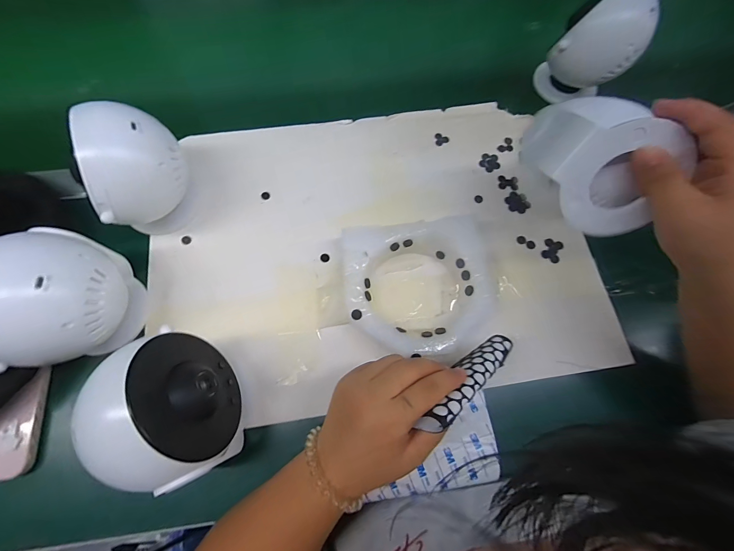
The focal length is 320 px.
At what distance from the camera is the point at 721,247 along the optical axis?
0.221m

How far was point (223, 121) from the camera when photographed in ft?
3.515

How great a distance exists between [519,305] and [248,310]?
290 millimetres

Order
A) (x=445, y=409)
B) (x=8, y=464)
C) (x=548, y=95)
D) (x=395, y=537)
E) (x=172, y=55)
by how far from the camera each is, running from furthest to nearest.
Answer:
(x=172, y=55) > (x=548, y=95) > (x=8, y=464) > (x=395, y=537) > (x=445, y=409)

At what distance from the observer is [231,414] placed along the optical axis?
0.861ft

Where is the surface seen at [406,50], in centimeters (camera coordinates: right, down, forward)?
(11.0, -62.1, 89.4)

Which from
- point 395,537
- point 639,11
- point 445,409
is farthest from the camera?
point 639,11

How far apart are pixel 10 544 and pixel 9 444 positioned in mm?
86

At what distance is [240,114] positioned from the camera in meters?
1.074

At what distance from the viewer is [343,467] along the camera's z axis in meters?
0.218

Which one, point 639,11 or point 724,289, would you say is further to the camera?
point 639,11

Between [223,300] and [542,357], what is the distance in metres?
0.343

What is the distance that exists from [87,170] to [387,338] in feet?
0.960

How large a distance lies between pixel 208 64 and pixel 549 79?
39.09 inches

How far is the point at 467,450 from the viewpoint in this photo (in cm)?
28.8

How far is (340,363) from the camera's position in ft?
1.072

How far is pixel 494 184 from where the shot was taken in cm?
40.3

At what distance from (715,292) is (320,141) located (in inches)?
15.83

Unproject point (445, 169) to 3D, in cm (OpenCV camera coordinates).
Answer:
(9.9, -13.3, 40.7)

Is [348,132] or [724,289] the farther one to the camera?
[348,132]

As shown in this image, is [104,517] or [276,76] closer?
[104,517]

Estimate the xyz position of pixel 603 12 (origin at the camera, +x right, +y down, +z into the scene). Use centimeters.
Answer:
(25.8, -28.6, 35.4)

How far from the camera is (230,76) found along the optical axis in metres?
1.020
